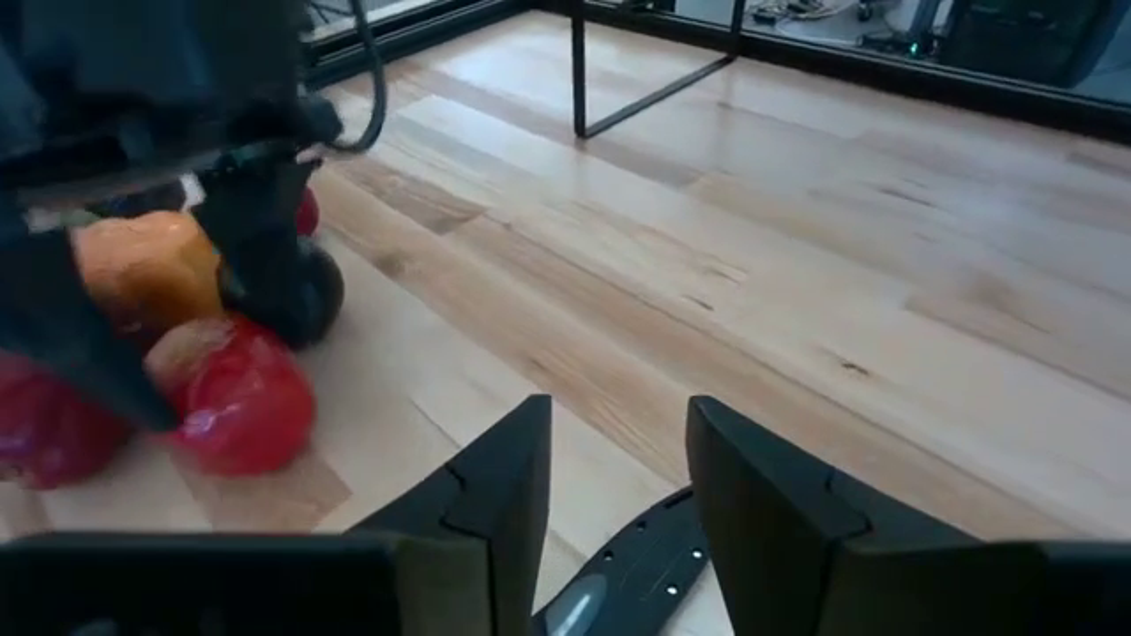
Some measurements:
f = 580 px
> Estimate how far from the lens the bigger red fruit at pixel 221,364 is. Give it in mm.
That's 206 mm.
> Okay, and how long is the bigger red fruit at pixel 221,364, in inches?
I'd guess 2.4 in.
